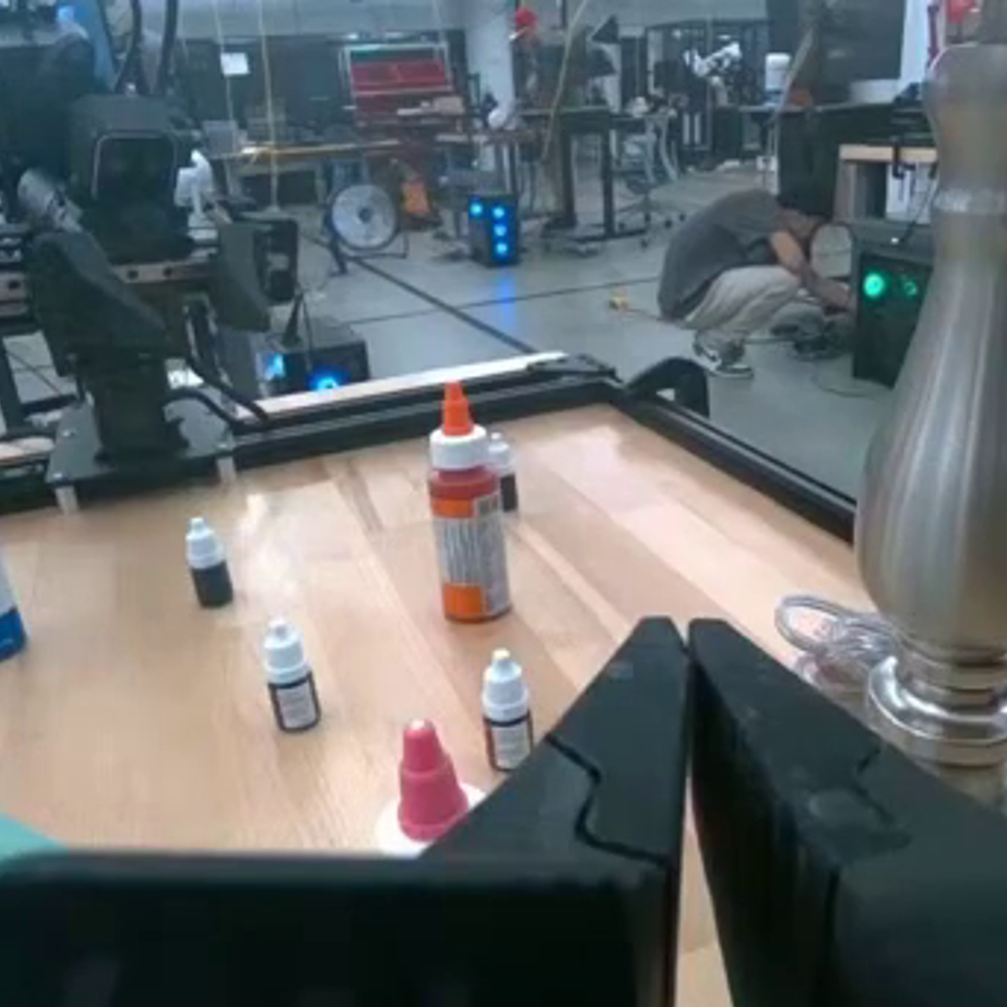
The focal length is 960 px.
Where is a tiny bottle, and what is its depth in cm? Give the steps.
Pixel: (287, 672)
Endpoints: (275, 623), (302, 729)
Span in pixels = √((302 - 275)² + (729 - 623)²) = 109 px
Actual span ≈ 4.7 cm
Distance = focal length · actual span / span in pixels = 960 · 4.7 / 109 = 41.4 cm
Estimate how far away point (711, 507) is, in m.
0.601
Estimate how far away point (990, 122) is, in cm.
19.8
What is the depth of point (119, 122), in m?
0.508
